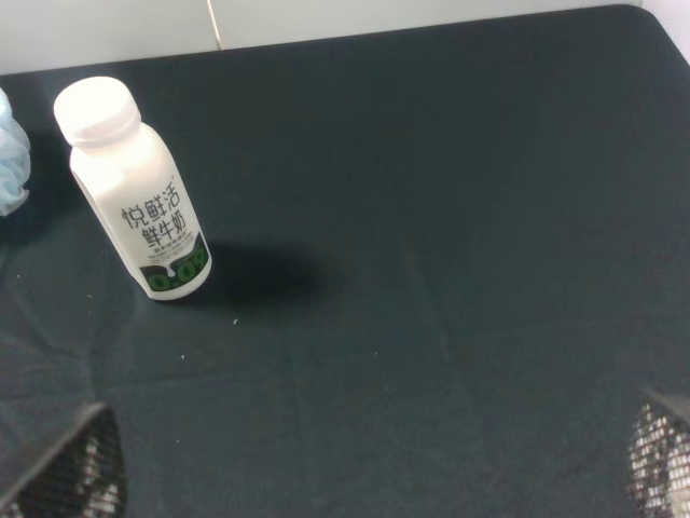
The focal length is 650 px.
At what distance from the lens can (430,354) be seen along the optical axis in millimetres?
418

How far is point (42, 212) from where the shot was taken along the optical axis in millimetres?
517

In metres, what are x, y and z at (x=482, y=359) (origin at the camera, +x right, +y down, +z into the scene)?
(0.085, 0.063, 0.413)

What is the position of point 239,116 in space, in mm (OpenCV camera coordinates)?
(-95, -128, 584)

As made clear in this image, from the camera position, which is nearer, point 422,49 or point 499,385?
point 499,385

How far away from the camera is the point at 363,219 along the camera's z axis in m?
0.496

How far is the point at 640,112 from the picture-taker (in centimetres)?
56.0

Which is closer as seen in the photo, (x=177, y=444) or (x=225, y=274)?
(x=177, y=444)

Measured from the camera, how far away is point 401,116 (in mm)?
573

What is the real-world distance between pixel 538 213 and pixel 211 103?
30.5cm

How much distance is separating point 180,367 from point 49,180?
22.5 cm

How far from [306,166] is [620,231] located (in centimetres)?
24.4

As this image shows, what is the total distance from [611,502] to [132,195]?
31.2cm

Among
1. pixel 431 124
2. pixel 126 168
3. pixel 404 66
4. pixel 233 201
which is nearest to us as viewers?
pixel 126 168

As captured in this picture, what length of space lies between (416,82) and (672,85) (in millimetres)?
222

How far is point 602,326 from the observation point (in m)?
0.425

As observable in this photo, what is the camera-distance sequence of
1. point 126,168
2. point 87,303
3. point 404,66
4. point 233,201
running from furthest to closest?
point 404,66, point 233,201, point 87,303, point 126,168

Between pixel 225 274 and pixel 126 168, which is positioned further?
pixel 225 274

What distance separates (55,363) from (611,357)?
352 mm

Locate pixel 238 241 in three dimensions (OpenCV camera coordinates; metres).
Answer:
(-0.080, -0.014, 0.488)

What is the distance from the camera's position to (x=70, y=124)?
0.345 metres

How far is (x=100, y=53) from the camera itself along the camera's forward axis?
645mm

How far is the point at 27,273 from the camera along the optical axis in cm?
47.8
